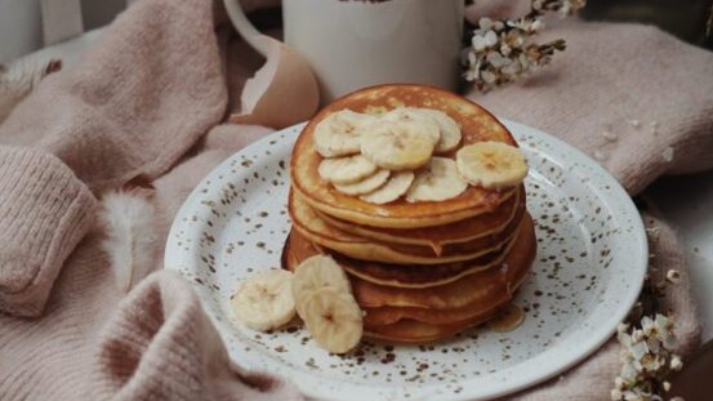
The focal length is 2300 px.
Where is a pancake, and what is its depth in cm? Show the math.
Position in the image: (437, 294)
Edges: (288, 268), (522, 279)
Apparent size = sqrt((522 - 288)^2 + (279 - 268)^2) = 234 px
Actual size ≈ 11.2 cm
Depth = focal length * actual size / apparent size = 2300 * 11.2 / 234 = 110.1 cm
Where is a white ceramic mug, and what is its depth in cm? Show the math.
Position in the image: (360, 31)
Edges: (226, 8), (460, 47)
Apparent size = sqrt((460 - 226)^2 + (47 - 8)^2) = 237 px
Actual size ≈ 13.2 cm
Depth = focal length * actual size / apparent size = 2300 * 13.2 / 237 = 128.1 cm
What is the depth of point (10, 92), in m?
1.327
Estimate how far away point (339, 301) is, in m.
1.084
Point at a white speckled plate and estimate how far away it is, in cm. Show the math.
Position in the image: (457, 365)
Edges: (166, 264), (638, 288)
Apparent size = sqrt((638 - 166)^2 + (288 - 264)^2) = 473 px
Actual size ≈ 23.4 cm
Depth = focal length * actual size / apparent size = 2300 * 23.4 / 473 = 113.8 cm
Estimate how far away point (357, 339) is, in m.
1.083
